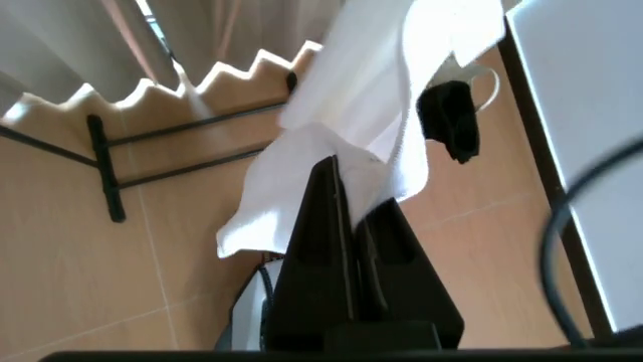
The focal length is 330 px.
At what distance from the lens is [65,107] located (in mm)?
1223

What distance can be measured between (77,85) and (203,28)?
0.533m

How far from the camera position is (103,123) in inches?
48.71

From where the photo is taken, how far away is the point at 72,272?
1.147 metres

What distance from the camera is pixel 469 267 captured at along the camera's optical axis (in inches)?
54.58

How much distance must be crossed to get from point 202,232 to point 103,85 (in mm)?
608

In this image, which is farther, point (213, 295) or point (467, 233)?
point (467, 233)

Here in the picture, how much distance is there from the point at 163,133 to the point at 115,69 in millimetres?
268

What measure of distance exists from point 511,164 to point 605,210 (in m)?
0.383

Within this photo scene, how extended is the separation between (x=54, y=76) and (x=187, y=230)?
662 mm

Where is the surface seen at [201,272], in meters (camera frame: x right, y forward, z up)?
(-0.434, 1.218, -0.337)

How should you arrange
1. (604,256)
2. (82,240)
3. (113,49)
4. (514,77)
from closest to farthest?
(113,49) < (82,240) < (604,256) < (514,77)

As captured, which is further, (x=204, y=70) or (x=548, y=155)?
(x=548, y=155)

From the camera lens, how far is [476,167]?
4.831 ft

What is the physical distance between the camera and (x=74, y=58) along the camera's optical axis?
3.046 feet

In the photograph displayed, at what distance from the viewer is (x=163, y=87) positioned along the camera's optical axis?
1.291 m

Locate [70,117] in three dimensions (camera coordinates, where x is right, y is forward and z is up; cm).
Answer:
(-92.8, 122.0, 24.1)

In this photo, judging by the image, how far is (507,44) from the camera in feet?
5.057

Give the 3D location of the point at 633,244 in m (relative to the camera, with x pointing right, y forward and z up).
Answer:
(1.192, 1.226, -0.241)

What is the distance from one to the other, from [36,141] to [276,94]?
2.644ft

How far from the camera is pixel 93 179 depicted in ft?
3.936

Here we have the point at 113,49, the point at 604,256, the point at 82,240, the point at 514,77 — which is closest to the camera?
the point at 113,49
